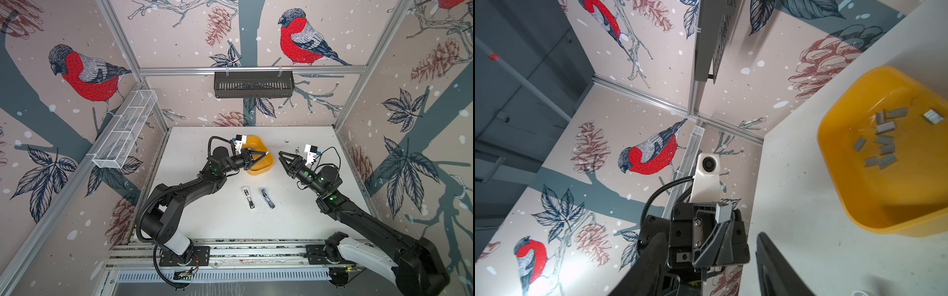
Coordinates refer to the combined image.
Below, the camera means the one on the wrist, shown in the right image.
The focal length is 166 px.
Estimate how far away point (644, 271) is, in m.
0.067
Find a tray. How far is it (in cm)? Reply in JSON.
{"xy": [858, 194], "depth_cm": 28.2}
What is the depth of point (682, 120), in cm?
89.2
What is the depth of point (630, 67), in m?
0.745
